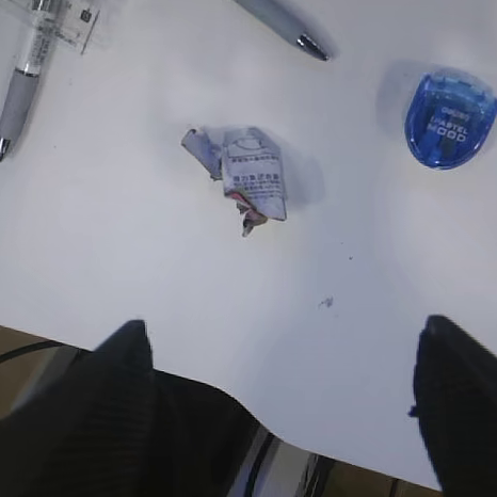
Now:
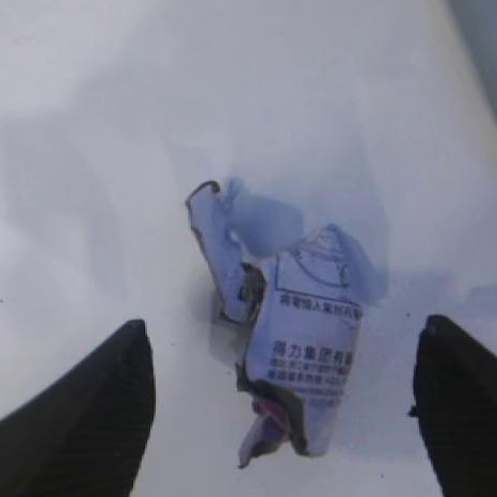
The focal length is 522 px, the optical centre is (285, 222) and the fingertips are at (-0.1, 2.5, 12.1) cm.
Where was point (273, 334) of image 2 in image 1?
[232, 174]
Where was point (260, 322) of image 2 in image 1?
[224, 172]
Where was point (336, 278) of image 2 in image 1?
[258, 146]
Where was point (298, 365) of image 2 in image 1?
[248, 183]
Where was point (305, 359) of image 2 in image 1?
[251, 180]
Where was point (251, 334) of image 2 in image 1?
[222, 177]
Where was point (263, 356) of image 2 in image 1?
[230, 183]
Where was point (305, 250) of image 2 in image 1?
[239, 139]
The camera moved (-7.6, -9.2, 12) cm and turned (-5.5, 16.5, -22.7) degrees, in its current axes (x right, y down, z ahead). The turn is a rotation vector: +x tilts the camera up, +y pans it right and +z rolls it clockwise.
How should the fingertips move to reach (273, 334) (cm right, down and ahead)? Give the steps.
Match in image 1: (232, 174)
Lens distortion: small
Without the rotation = (232, 174) rotated by (5.5, -16.5, 22.7) degrees = (109, 69)
Shift in y = 69 − 334 = -265 px
Pixels from centre = 69 − 222 = -153 px
Depth = (focal length × move down − pixels from centre × move ahead) / shift = (522 × (-9.2) − (-153) × 12) / (-265) = (-4802.4 − (-1836)) / (-265) = -2966.4 / (-265) = 11.2 cm
Right of the camera = (x − centre x) × depth / focal length = (273 − 285) × 11.2 / 522 = -0.3 cm
Down from the camera = (y − centre y) × depth / focal length = (334 − 222) × 11.2 / 522 = 2.4 cm
Offset = (right, down, depth) − fingertips = (-0.3, 2.4, 11.2) − (-0.1, 2.5, 12.1) = (-0.2, -0.1, -0.9) cm
Would closing now pinch that exact spot? yes
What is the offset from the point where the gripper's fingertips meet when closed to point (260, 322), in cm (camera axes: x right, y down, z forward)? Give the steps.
Match in image 1: (224, 172)
Lens distortion: small
Without the rotation = (224, 172) rotated by (5.5, -16.5, 22.7) degrees = (101, 63)
Shift in y = 63 − 322 = -259 px
Pixels from centre = 63 − 222 = -159 px
Depth = (focal length × move down − pixels from centre × move ahead) / shift = (522 × (-9.2) − (-159) × 12) / (-259) = (-4802.4 − (-1908)) / (-259) = -2894.4 / (-259) = 11.2 cm
Right of the camera = (x − centre x) × depth / focal length = (260 − 285) × 11.2 / 522 = -0.5 cm
Down from the camera = (y − centre y) × depth / focal length = (322 − 222) × 11.2 / 522 = 2.1 cm
Offset = (right, down, depth) − fingertips = (-0.5, 2.1, 11.2) − (-0.1, 2.5, 12.1) = (-0.4, -0.4, -0.9) cm
Would closing now pinch that exact spot? yes
